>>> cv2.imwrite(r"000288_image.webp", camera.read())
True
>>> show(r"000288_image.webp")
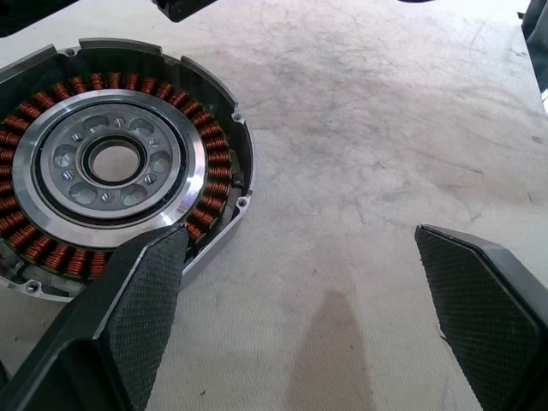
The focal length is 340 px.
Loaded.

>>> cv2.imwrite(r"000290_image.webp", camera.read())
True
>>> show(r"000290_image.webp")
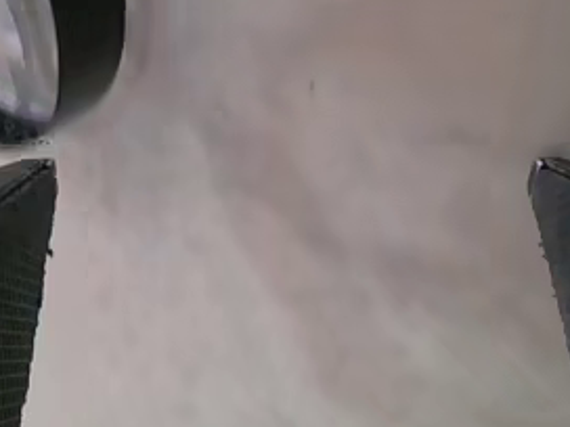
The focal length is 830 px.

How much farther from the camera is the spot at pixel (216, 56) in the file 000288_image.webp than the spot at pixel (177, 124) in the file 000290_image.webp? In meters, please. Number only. 0.070
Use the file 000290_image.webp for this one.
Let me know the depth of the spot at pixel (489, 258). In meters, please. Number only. 0.113
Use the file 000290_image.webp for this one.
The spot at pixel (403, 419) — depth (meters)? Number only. 0.147
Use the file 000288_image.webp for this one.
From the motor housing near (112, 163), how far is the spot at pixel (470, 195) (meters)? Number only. 0.162
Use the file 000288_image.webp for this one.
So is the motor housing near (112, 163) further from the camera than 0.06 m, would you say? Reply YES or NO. YES.
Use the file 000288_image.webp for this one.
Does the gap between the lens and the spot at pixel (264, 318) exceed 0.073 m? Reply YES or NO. YES.
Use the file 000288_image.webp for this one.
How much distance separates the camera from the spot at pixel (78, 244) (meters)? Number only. 0.101
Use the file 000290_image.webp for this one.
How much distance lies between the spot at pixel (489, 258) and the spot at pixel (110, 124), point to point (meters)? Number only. 0.076
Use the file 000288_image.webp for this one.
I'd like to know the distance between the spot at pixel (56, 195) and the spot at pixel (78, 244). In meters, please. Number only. 0.019
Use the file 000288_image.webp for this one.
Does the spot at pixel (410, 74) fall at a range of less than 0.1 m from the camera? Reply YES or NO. NO.
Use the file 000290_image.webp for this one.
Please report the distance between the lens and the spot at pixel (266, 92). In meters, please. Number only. 0.123
